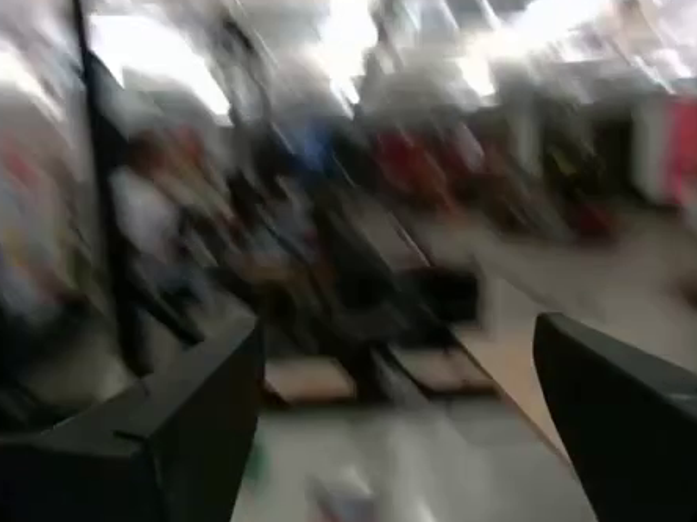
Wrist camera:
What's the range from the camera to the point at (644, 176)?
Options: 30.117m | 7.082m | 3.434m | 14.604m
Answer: 3.434m
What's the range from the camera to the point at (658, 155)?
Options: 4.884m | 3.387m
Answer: 3.387m
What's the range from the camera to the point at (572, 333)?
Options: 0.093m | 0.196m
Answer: 0.093m
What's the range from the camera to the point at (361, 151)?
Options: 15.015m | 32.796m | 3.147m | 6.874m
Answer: 3.147m
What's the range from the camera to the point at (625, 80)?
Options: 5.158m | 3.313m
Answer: 3.313m
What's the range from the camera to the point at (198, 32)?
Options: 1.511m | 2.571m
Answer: 2.571m
